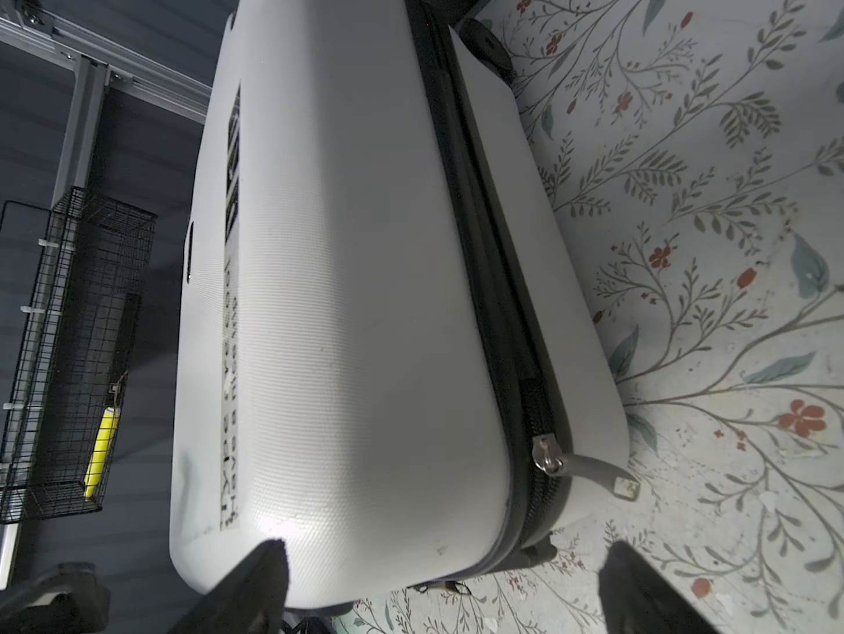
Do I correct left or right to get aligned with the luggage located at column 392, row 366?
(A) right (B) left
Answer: B
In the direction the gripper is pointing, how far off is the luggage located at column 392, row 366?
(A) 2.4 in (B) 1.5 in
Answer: A
